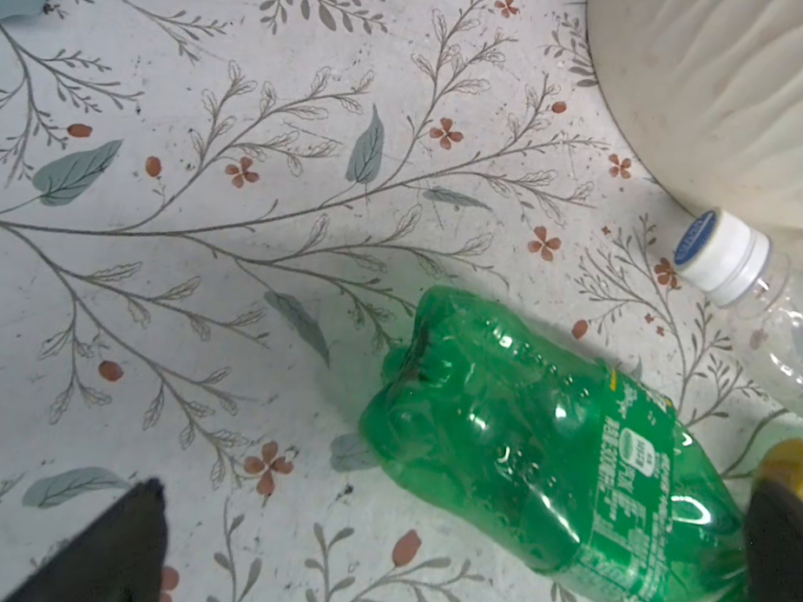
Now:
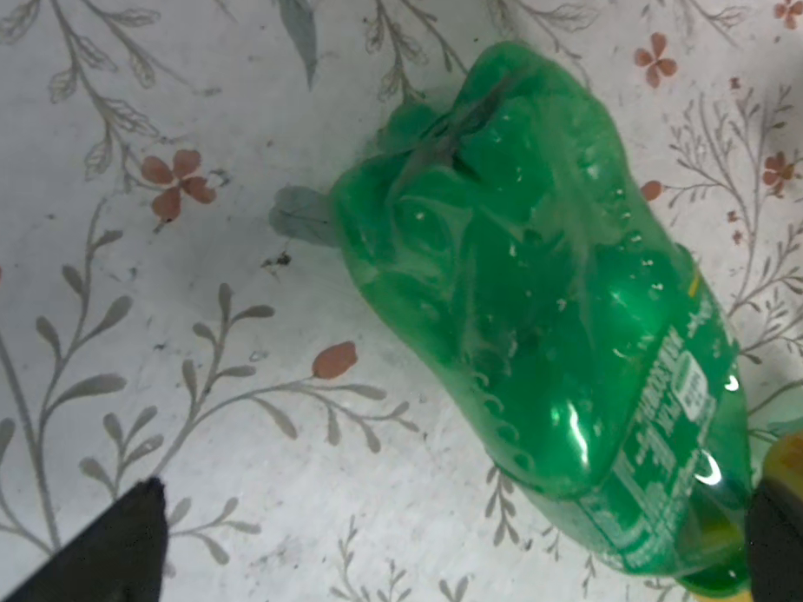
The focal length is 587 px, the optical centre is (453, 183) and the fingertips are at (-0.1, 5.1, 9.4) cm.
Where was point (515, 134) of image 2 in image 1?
[442, 344]
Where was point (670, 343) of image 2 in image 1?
[609, 428]
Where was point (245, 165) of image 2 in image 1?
[305, 436]
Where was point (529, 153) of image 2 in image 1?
[453, 351]
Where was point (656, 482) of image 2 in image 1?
[635, 528]
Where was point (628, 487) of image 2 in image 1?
[612, 538]
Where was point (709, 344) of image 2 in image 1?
[644, 417]
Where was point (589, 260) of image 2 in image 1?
[519, 397]
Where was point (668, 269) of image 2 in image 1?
[587, 379]
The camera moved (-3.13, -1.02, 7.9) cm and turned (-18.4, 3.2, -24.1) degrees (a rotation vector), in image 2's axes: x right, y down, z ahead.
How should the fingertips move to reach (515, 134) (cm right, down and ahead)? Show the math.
In image 1: (442, 344)
Lens distortion: small
Without the rotation = (442, 344) rotated by (18.4, -3.2, 24.1) degrees = (386, 133)
Parallax in x = 386 - 515 = -129 px
Pixels from centre = 386 - 453 = -67 px
Depth = (focal length * move right - pixels from centre * move ahead) / parallax = (587 * (-3.13) - (-67) * 7.9) / (-129) = (-1837.31 - (-529.3)) / (-129) = -1308.01 / (-129) = 10.1 cm
Right of the camera = (x - centre x) * depth / focal length = (515 - 453) * 10.1 / 587 = 1.1 cm
Down from the camera = (y - centre y) * depth / focal length = (134 - 183) * 10.1 / 587 = -0.8 cm
Offset = (right, down, depth) - fingertips = (1.1, -0.8, 10.1) - (-0.1, 5.1, 9.4) = (1.2, -5.9, 0.7) cm
Between the fingers? no
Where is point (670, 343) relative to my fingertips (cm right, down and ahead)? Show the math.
In image 1: (609, 428)
Lens distortion: small
Without the rotation = (609, 428) rotated by (18.4, -3.2, 24.1) degrees = (498, 261)
Parallax in x = 498 - 670 = -172 px
Pixels from centre = 498 - 453 = 45 px
Depth = (focal length * move right - pixels from centre * move ahead) / parallax = (587 * (-3.13) - 45 * 7.9) / (-172) = (-1837.31 - 355.5) / (-172) = -2192.81 / (-172) = 12.7 cm
Right of the camera ≈ 4.7 cm
Down from the camera ≈ 3.3 cm
Offset = (right, down, depth) - fingertips = (4.7, 3.3, 12.7) - (-0.1, 5.1, 9.4) = (4.8, -1.8, 3.3) cm
Between the fingers? no
